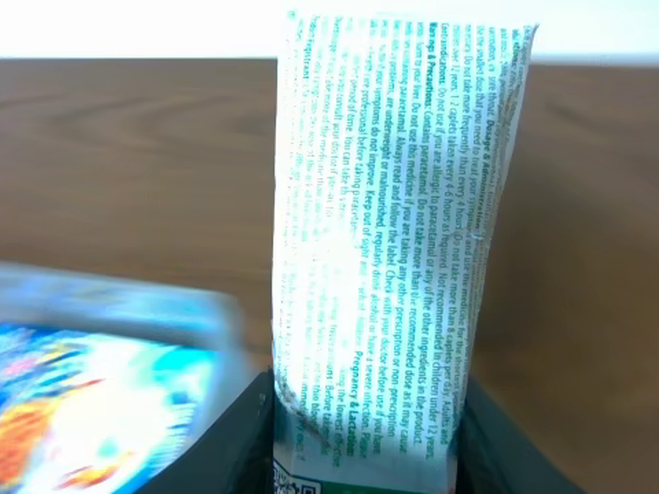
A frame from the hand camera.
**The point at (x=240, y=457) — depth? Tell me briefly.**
The point at (x=240, y=457) lies at roughly 6.5 cm from the camera.

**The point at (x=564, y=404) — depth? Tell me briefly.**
The point at (x=564, y=404) lies at roughly 27.7 cm from the camera.

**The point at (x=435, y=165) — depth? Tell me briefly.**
The point at (x=435, y=165) lies at roughly 6.7 cm from the camera.

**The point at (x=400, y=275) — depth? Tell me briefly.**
The point at (x=400, y=275) lies at roughly 7.2 cm from the camera.

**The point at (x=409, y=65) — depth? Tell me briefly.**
The point at (x=409, y=65) lies at roughly 6.6 cm from the camera.

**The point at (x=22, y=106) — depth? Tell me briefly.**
The point at (x=22, y=106) lies at roughly 50.2 cm from the camera.

